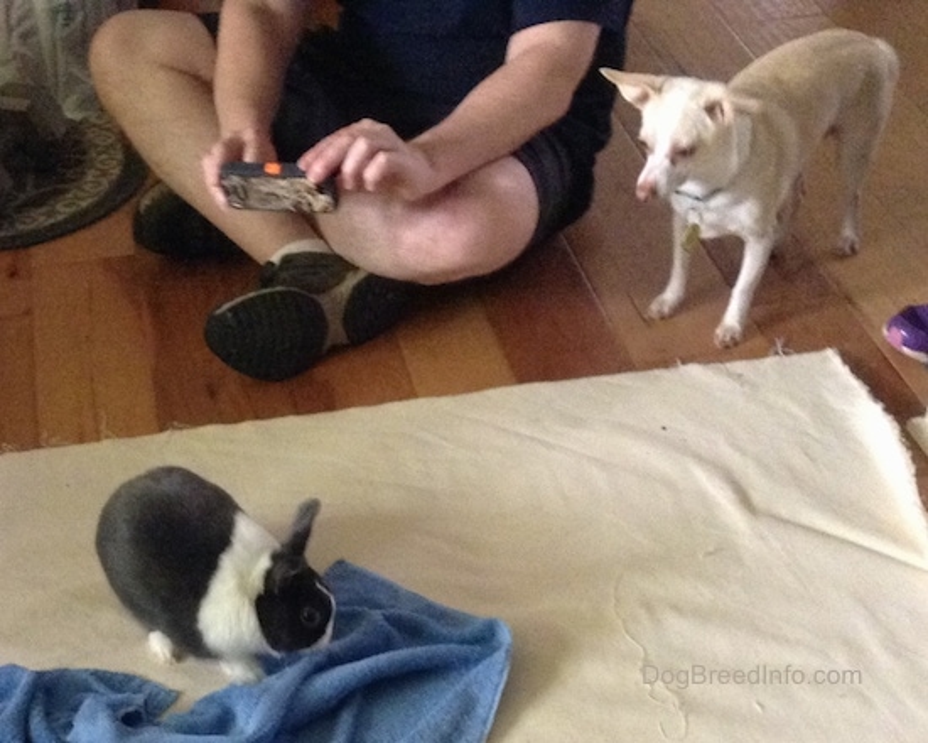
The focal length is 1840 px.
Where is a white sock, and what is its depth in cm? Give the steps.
Position in the image: (302, 249)
Endpoints: (270, 257), (328, 244)
Size in the image = sqrt((328 - 270)^2 + (257 - 244)^2) = 59 px
Physical size ≈ 7.7 cm
Depth = focal length * physical size / size in the image = 1840 * 7.7 / 59 = 240.1 cm
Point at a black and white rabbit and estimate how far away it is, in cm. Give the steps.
Position in the image: (211, 573)
Endpoints: (103, 507), (324, 644)
Size in the image = sqrt((324 - 103)^2 + (644 - 507)^2) = 260 px
Physical size ≈ 27.1 cm
Depth = focal length * physical size / size in the image = 1840 * 27.1 / 260 = 191.8 cm
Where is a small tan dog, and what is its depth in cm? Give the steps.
Position in the image: (758, 151)
Endpoints: (650, 306), (879, 39)
Size in the image = sqrt((879 - 650)^2 + (306 - 39)^2) = 352 px
Physical size ≈ 44.7 cm
Depth = focal length * physical size / size in the image = 1840 * 44.7 / 352 = 233.7 cm
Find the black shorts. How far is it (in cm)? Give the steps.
Position in the image: (409, 113)
Endpoints: (206, 26), (601, 147)
Size in the image = sqrt((601 - 206)^2 + (147 - 26)^2) = 413 px
Physical size ≈ 55.6 cm
Depth = focal length * physical size / size in the image = 1840 * 55.6 / 413 = 247.7 cm
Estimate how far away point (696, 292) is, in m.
2.520
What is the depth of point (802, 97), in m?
2.372
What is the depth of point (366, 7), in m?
2.480
